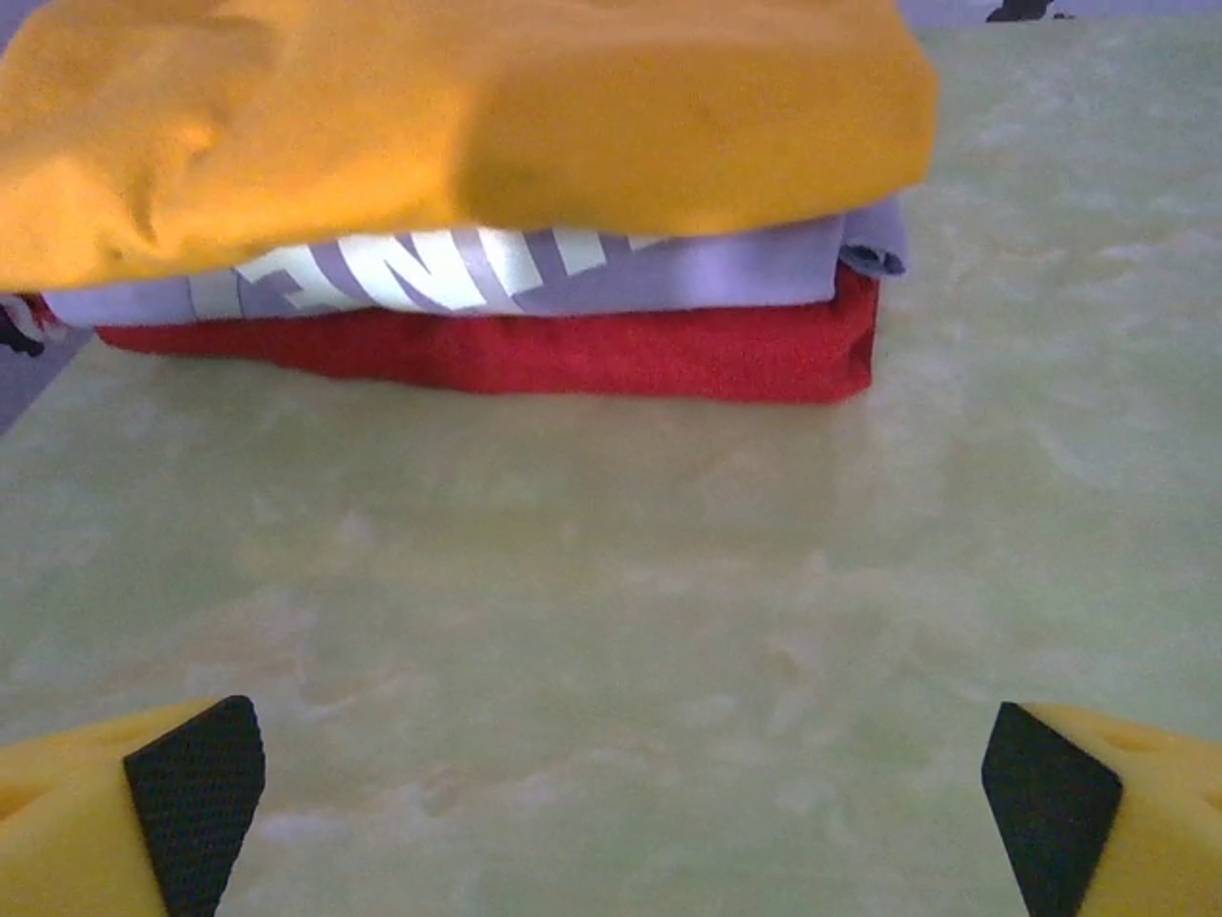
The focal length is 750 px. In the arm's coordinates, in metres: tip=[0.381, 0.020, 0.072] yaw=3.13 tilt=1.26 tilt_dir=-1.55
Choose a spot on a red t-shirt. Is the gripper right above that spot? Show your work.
Red t-shirt: at (535, 354)
Going straight down, the gripper lands at: (651, 834)
Gap right in the image: about -0.027 m
Gap up in the image: about 0.117 m
Image right, in the arm's axes = (cos(yaw), sin(yaw)) = (cos(3.13), sin(3.13)) = (-1.000, 0.012)
Image up, in the arm's axes = (-sin(yaw), cos(yaw)) = (-0.012, -1.000)
Move = gap right * image right + gap up * image up = -0.027 * (-1.000, 0.012) + 0.117 * (-0.012, -1.000) = (0.026, -0.117) m
Target = tip + move = (0.381, 0.020) + (0.026, -0.117) = (0.407, -0.097) m
Distance to move = sqrt(0.026^2 + (-0.117)^2) = 0.120 m
Lined up (within 0.02 m)? 0.120 >= 0.02, so no
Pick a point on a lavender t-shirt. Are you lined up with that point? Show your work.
Lavender t-shirt: at (688, 268)
Going straight down, the gripper lands at: (651, 834)
Gap right in the image: about 0.015 m
Gap up in the image: about 0.106 m
Image right, in the arm's axes = (cos(yaw), sin(yaw)) = (cos(3.13), sin(3.13)) = (-1.000, 0.012)
Image up, in the arm's axes = (-sin(yaw), cos(yaw)) = (-0.012, -1.000)
Move = gap right * image right + gap up * image up = 0.015 * (-1.000, 0.012) + 0.106 * (-0.012, -1.000) = (-0.016, -0.106) m
Target = tip + move = (0.381, 0.020) + (-0.016, -0.106) = (0.365, -0.086) m
Distance to move = sqrt((-0.016)^2 + (-0.106)^2) = 0.107 m
Lined up (within 0.02 m)? 0.107 >= 0.02, so no
